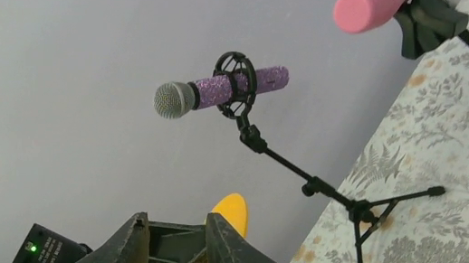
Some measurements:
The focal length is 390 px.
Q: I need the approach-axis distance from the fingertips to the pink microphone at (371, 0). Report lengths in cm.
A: About 22.9 centimetres.
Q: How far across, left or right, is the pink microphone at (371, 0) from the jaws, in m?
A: 0.158 metres right, more or less.
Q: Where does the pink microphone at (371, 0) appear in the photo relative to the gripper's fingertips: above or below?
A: In the photo, the pink microphone at (371, 0) is above the gripper's fingertips.
